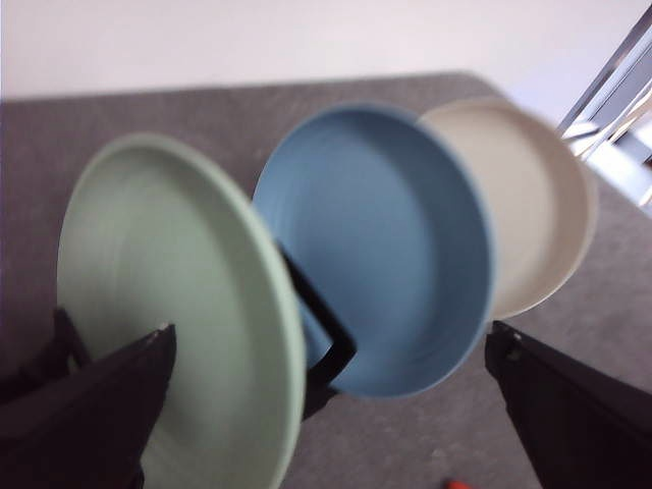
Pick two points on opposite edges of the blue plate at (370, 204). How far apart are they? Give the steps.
Physical span ~ 19.3 cm
Edges: (328, 111), (443, 378)
Span in the image = sqrt((443 - 328)**2 + (378 - 111)**2) = 291 px
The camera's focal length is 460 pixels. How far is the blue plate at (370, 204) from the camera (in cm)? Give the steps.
Depth = focal length * physical span / span in the image = 460 * 19.3 / 291 = 30.5 cm
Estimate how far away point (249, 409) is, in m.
0.211
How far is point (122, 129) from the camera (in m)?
0.485
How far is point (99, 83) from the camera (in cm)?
49.8
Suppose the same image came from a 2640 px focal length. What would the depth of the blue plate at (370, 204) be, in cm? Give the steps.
Depth = focal length * physical span / span in the image = 2640 * 19.3 / 291 = 175.1 cm
